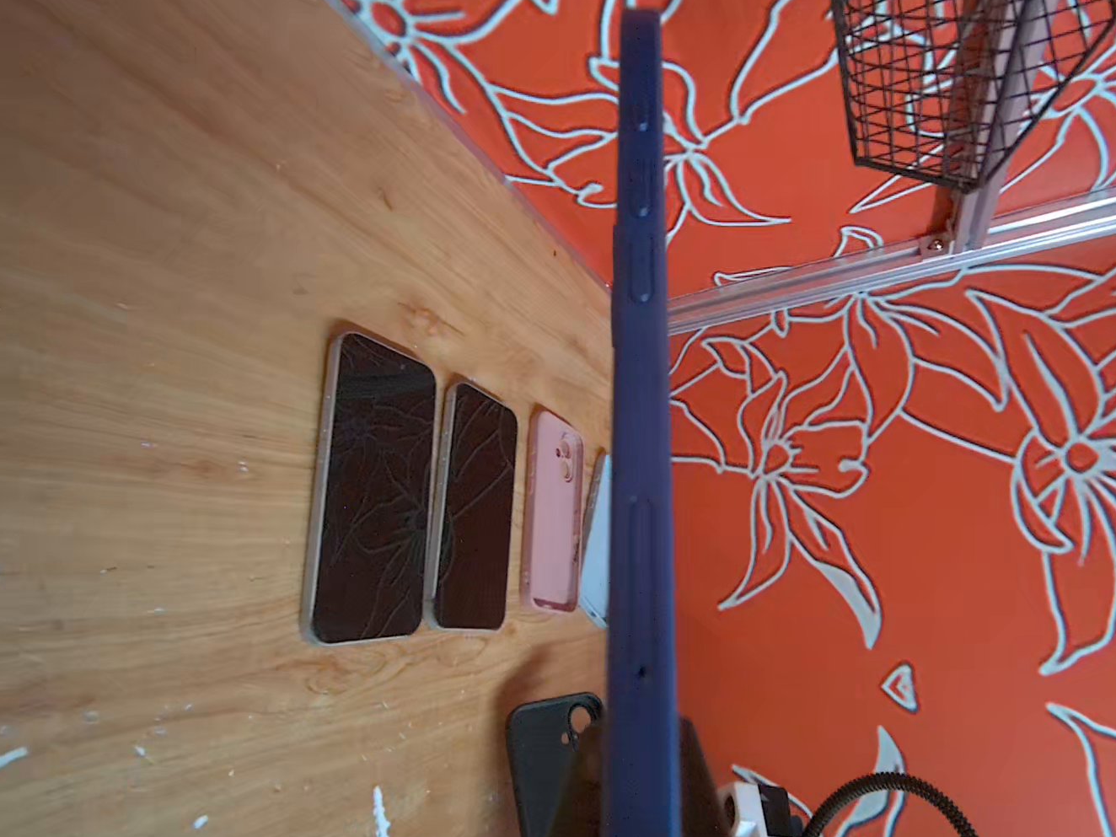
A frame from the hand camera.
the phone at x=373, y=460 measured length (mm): 147
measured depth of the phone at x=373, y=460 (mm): 303
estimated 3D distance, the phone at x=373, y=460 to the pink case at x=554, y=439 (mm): 198
